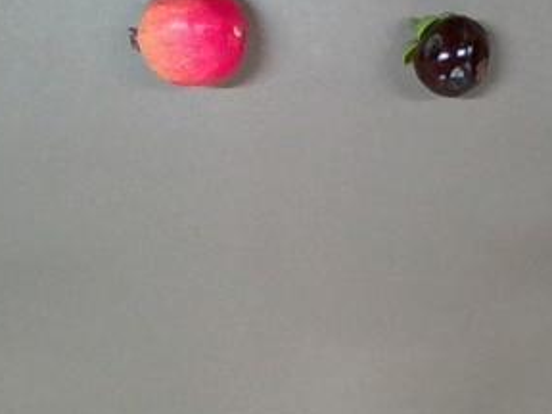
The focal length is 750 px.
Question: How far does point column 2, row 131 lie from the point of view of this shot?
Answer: 677 millimetres from the camera.

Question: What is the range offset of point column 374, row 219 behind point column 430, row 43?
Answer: Looks like 88 millimetres.

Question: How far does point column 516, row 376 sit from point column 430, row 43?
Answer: Estimated: 298 millimetres.

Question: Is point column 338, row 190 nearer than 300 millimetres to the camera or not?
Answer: No

